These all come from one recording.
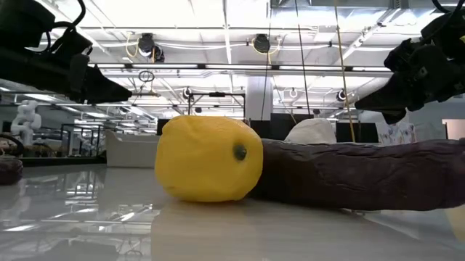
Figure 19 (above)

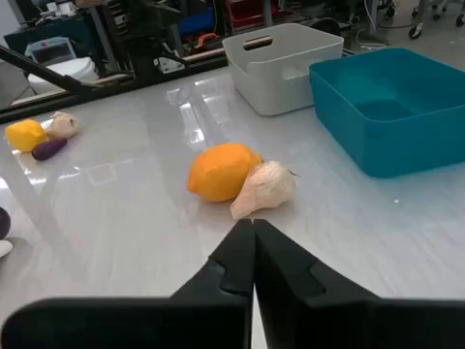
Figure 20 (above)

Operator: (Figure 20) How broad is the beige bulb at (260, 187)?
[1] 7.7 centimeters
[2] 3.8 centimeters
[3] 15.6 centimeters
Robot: 2
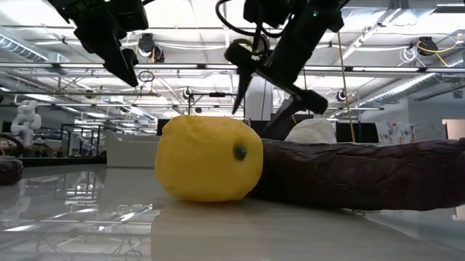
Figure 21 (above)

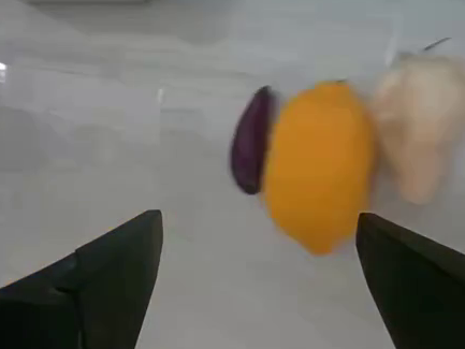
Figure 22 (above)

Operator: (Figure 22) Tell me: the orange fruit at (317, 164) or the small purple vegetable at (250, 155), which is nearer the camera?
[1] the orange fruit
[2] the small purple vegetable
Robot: 1
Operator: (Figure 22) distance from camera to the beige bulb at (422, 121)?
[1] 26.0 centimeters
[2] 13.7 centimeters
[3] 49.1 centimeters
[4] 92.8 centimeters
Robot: 2
